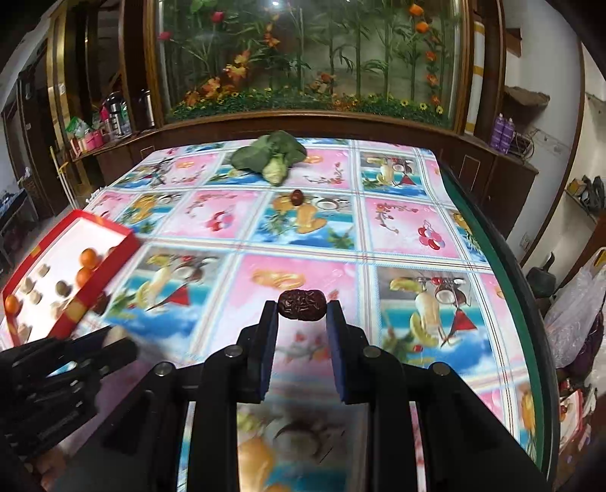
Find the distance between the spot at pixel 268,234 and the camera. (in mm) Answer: ~277mm
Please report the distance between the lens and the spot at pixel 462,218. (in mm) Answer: ~307mm
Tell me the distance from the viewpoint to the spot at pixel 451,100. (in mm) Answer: ~850mm
